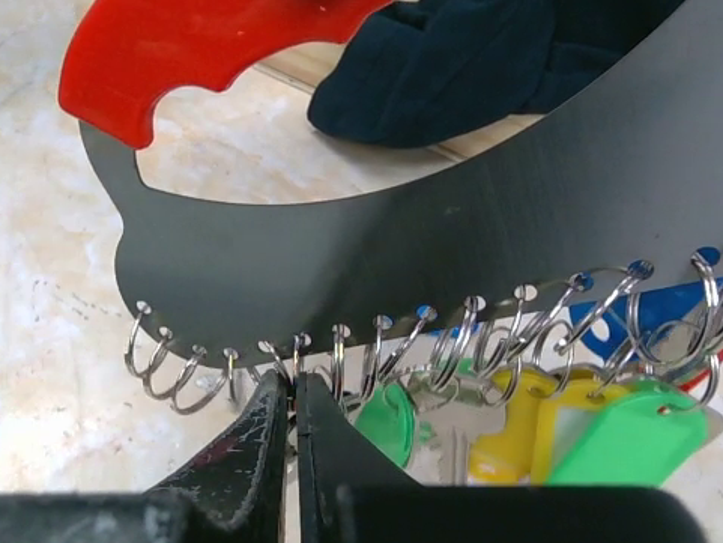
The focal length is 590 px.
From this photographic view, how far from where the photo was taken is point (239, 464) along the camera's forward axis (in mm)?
85

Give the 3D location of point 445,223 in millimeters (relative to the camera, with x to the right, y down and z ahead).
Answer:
(17, -10, 122)

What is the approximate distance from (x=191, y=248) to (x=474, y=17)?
0.24 m

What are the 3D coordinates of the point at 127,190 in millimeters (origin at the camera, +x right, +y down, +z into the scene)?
(-51, -18, 125)

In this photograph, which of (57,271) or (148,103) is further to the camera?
(57,271)

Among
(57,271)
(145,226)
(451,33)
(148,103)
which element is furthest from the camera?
(451,33)

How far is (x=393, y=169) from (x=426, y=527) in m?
0.34

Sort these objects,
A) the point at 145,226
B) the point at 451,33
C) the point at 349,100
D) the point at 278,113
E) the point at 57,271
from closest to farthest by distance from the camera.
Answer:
1. the point at 145,226
2. the point at 57,271
3. the point at 451,33
4. the point at 349,100
5. the point at 278,113

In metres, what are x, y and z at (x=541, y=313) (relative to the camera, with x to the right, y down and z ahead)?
(0.037, 0.009, 0.123)

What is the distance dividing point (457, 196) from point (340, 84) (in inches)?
9.99

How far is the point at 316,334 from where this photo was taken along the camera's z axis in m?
0.14

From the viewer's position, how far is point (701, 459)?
0.28 metres

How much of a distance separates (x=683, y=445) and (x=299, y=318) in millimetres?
86

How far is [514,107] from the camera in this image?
33.2cm

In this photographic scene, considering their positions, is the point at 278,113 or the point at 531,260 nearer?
the point at 531,260

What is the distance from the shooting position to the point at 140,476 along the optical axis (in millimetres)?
221

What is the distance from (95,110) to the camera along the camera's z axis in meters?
0.11

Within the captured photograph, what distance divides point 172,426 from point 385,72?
22.2 centimetres

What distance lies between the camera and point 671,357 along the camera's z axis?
0.398 ft

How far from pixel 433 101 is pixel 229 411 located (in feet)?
0.64

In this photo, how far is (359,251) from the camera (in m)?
0.13

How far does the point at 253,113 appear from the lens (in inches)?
14.75

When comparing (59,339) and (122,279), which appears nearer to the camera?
(122,279)
